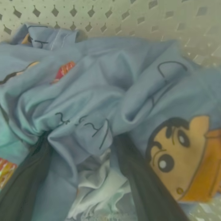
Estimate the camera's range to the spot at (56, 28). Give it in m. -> roughly 0.103 m
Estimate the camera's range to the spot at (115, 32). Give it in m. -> roughly 0.114 m
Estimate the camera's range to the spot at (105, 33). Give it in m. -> roughly 0.114 m
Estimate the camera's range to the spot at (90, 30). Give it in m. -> roughly 0.109 m
